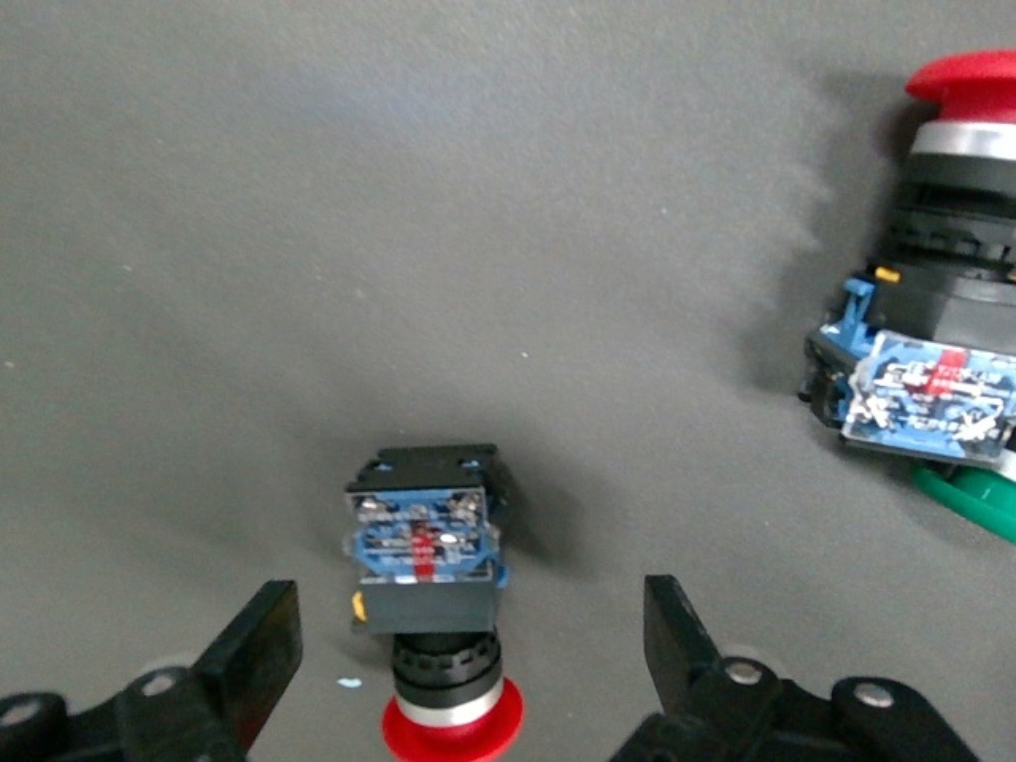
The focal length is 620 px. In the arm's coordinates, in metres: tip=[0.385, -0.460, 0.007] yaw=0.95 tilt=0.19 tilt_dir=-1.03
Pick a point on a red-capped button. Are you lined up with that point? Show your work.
Red-capped button: at (972, 86)
Going straight down, the gripper lands at: (474, 620)
Gap right in the image ≈ 0.099 m
Gap up in the image ≈ 0.126 m
Image right, in the arm's axes = (cos(yaw), sin(yaw)) = (cos(0.95), sin(0.95)) = (0.582, 0.813)
Image up, in the arm's axes = (-sin(yaw), cos(yaw)) = (-0.813, 0.582)
Move = gap right * image right + gap up * image up = 0.099 * (0.582, 0.813) + 0.126 * (-0.813, 0.582) = (-0.045, 0.154) m
Goal = tip + move = (0.385, -0.460) + (-0.045, 0.154) = (0.340, -0.306) m
Distance to move = sqrt((-0.045)^2 + 0.154^2) = 0.160 m
Lined up (within 0.02 m)? 0.160 >= 0.02, so no
